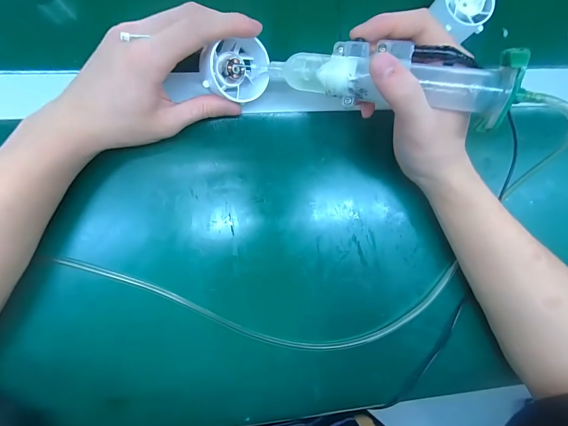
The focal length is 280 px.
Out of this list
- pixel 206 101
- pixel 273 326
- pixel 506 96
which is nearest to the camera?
pixel 506 96

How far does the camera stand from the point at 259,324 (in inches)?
10.70

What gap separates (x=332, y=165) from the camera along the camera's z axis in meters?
0.274

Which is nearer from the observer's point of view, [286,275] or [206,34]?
[206,34]

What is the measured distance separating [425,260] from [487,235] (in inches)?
2.49

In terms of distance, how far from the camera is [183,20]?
0.197 metres

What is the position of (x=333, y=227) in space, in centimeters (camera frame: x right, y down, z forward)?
(4.9, 1.4, 27.7)

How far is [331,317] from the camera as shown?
276 millimetres

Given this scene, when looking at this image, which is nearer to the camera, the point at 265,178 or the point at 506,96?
the point at 506,96

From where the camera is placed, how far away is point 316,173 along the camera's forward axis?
276 millimetres

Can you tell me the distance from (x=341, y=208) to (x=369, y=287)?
8.5 cm

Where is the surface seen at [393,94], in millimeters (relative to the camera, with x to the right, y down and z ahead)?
(71, -77, 182)

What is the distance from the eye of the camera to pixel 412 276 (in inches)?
11.25

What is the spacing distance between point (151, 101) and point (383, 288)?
26.6 centimetres

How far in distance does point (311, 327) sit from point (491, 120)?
22.4 cm

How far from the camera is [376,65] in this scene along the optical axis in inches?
6.99

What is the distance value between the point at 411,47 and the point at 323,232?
0.166m

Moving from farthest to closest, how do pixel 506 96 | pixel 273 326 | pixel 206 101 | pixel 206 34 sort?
pixel 273 326
pixel 206 101
pixel 206 34
pixel 506 96

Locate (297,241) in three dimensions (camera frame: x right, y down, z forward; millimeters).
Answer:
(14, 29, 280)

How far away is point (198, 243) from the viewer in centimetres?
26.8

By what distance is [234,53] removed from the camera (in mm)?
238

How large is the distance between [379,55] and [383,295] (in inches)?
8.47

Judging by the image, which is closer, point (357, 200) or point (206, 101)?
point (206, 101)
